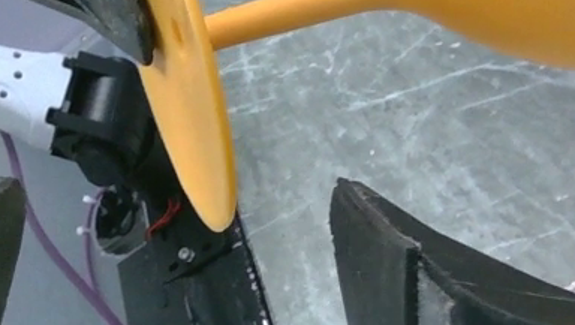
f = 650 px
<question>How far is the spot at (542, 228) to the spot at (87, 267)?
[A] 19 cm
[B] 39 cm</question>
<answer>B</answer>
<question>Depth reading at the spot at (87, 267)?
[A] 60 cm
[B] 125 cm</question>
<answer>A</answer>
<question>For this image, determine the depth of the spot at (363, 271).
[A] 13 cm
[B] 22 cm
[C] 8 cm
[D] 5 cm</question>
<answer>A</answer>
<question>In this picture, how far from the camera is the spot at (542, 228)?
[A] 42 cm
[B] 24 cm</question>
<answer>A</answer>
